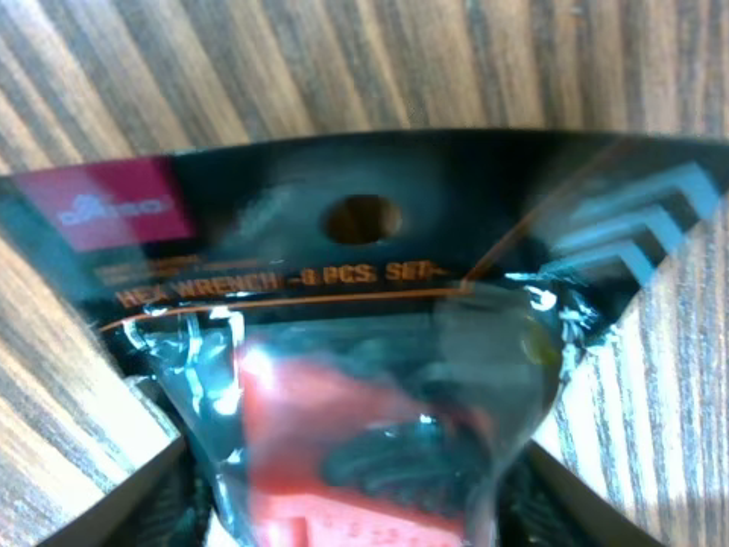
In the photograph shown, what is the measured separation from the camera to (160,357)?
0.242ft

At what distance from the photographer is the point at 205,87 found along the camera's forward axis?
0.063 metres

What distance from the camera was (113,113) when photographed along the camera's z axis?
0.210 feet

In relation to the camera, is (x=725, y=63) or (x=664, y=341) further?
(x=664, y=341)

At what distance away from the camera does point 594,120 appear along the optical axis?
0.067 m

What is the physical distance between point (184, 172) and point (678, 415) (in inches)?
3.94

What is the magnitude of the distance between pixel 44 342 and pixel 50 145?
0.036 meters

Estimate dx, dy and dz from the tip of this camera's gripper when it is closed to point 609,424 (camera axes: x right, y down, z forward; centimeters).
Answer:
(5.1, -0.4, 0.2)

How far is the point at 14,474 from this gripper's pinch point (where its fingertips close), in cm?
7.1

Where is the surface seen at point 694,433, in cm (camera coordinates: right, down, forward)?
(6.7, 3.2, 10.0)

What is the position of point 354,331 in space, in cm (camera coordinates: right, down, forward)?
(-0.1, 0.8, 6.6)

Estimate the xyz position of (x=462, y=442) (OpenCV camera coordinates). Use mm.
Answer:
(14, 24, 70)

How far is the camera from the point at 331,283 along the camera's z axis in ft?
0.228

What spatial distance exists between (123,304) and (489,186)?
0.058 m

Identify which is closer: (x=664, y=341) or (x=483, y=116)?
(x=483, y=116)

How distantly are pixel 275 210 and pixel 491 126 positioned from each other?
0.103 ft

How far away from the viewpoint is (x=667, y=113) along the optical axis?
0.219 ft

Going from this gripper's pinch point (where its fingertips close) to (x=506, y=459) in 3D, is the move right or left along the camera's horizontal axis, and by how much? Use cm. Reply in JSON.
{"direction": "right", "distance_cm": 2.5}

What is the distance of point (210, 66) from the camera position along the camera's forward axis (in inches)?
2.42

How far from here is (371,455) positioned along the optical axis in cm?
6.9

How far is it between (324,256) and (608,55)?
45 millimetres

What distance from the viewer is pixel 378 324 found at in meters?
0.067

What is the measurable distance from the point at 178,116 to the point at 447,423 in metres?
0.055
